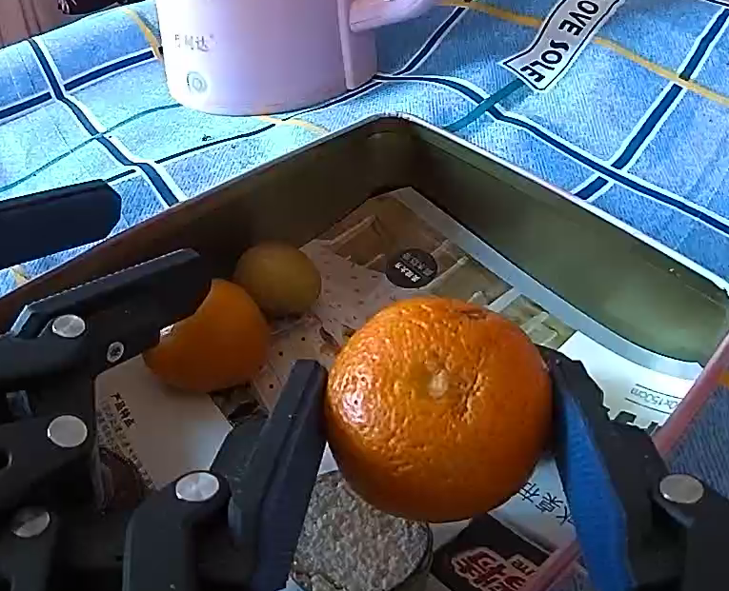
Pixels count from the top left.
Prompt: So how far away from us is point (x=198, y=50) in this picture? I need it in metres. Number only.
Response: 0.30

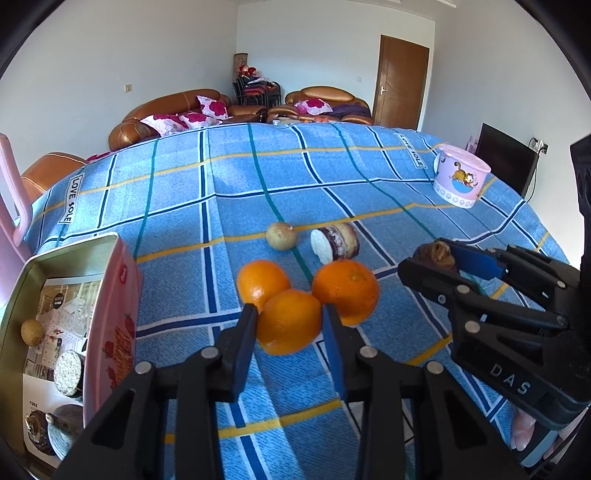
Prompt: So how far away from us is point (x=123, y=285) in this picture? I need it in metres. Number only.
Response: 0.13

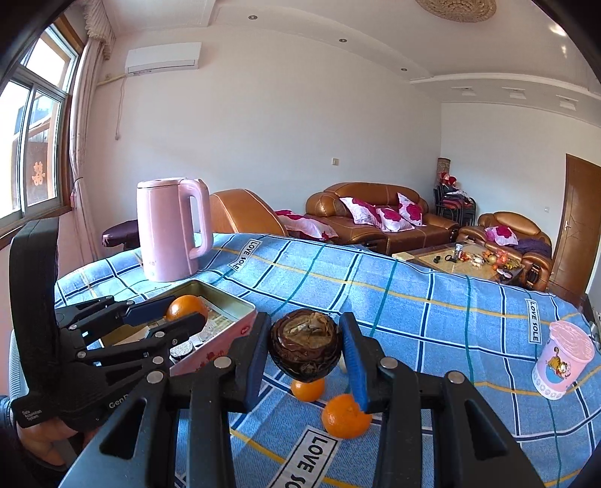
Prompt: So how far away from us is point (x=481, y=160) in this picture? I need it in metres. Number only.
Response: 2.85

